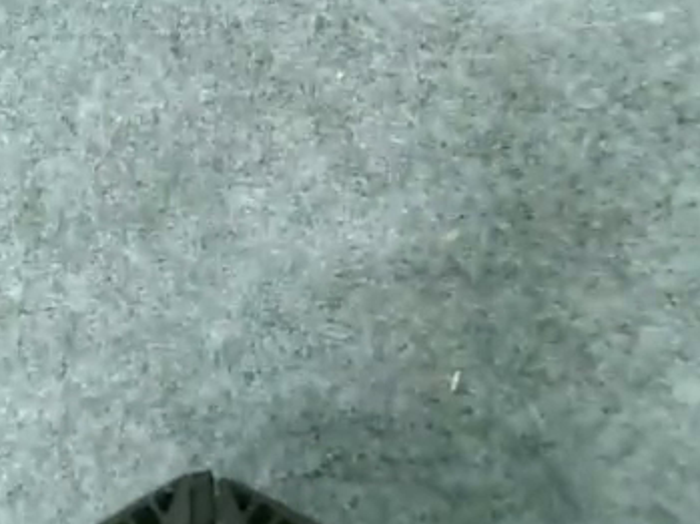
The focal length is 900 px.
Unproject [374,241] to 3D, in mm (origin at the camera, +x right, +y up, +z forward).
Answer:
(5, 4, 176)

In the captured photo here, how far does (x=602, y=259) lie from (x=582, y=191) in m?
0.01

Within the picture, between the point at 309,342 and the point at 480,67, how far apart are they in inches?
2.64

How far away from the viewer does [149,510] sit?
0.12 metres

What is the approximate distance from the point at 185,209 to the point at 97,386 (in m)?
0.04

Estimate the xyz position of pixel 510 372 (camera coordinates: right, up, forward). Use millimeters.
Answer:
(29, -20, 166)

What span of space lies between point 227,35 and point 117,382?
0.08 meters

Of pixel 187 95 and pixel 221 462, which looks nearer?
pixel 221 462

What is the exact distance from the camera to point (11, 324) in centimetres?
17.0

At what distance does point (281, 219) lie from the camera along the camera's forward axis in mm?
178

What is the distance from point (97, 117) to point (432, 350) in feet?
0.28

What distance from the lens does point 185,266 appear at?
0.17 meters

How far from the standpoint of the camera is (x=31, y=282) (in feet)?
0.57

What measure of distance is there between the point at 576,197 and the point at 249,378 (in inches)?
2.80

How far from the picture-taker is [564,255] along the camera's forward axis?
17.4cm

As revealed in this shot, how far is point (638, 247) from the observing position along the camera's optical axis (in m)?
0.17

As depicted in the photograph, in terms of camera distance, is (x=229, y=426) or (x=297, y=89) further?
(x=297, y=89)

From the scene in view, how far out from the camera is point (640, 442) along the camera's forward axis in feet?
0.53

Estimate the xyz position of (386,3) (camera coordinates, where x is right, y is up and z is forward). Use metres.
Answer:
(0.007, 0.054, 0.197)

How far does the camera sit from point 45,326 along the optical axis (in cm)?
17.0
